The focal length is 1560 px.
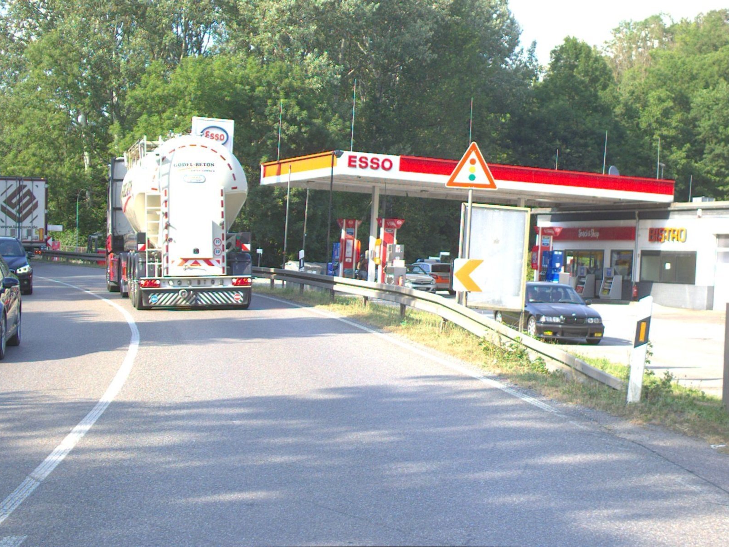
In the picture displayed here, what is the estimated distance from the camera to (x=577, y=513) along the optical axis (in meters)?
8.94

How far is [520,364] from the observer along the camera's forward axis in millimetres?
18754

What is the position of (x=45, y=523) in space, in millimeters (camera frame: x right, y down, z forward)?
(-1763, 1371, 8657)

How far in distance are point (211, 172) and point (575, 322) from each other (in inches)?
350

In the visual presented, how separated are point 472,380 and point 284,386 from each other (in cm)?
213

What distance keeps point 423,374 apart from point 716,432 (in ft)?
18.6

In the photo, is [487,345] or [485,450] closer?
[485,450]

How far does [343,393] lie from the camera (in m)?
16.0

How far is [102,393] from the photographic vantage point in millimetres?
15951

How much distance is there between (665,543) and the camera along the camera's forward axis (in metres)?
8.08

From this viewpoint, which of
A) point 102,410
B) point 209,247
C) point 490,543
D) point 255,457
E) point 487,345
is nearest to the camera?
point 490,543

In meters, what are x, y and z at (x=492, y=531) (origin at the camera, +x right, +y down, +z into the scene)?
(0.69, 1.37, 8.38)

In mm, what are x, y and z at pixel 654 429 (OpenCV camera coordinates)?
(2487, 1332, 13393)

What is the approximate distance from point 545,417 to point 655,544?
5.68 m

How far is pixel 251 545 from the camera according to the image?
7981 millimetres

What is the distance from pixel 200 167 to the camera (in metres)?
33.5

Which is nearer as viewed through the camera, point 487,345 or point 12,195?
point 487,345

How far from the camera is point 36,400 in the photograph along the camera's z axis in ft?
50.2

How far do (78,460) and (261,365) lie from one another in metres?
8.35

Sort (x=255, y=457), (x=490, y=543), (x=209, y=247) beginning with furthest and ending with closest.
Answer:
(x=209, y=247) → (x=255, y=457) → (x=490, y=543)

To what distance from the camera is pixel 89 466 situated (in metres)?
10.8

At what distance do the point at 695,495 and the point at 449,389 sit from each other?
266 inches

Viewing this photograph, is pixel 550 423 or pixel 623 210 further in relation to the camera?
pixel 623 210
